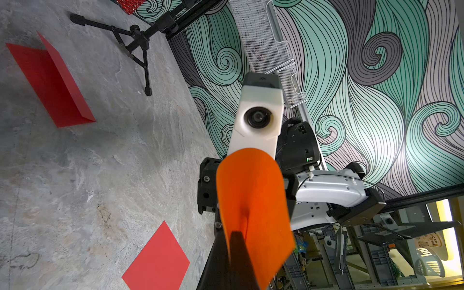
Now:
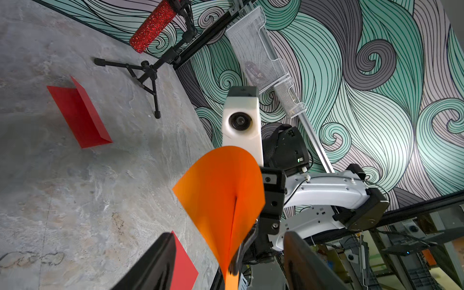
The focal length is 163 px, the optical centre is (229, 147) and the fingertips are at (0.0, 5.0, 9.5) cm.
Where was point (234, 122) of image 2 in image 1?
[250, 117]
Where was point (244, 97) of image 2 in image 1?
[265, 88]
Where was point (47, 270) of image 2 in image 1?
[19, 275]
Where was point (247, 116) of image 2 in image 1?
[267, 112]
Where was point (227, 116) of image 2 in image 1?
[243, 111]
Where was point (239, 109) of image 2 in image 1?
[259, 103]
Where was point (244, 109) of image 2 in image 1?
[266, 103]
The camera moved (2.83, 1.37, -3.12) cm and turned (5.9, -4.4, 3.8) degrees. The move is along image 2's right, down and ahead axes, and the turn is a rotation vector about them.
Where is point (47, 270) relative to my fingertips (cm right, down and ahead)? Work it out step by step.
In image 1: (19, 275)
Lens distortion: small
Corrected for the turn = (19, 275) rotated by (-5.9, 4.4, -3.8) degrees = (42, 305)
Parallax in y = 305 - 270 = 35 px
Pixels from centre = 305 - 147 = 158 px
Depth = (focal length × move down - pixels from centre × move ahead) / parallax = (163 × 1.37 - 158 × (-3.12)) / 35 = (223.31 - (-492.96)) / 35 = 716.27 / 35 = 20.5 cm
Right of the camera ≈ -23.0 cm
Down from the camera ≈ 14.6 cm
From the fingertips = (right, down, depth) - fingertips = (-23.0, 14.6, 20.5) - (0.0, 5.0, 9.5) = (-23.0, 9.6, 11.0) cm
If I closed now, would that point be between the fingertips? no
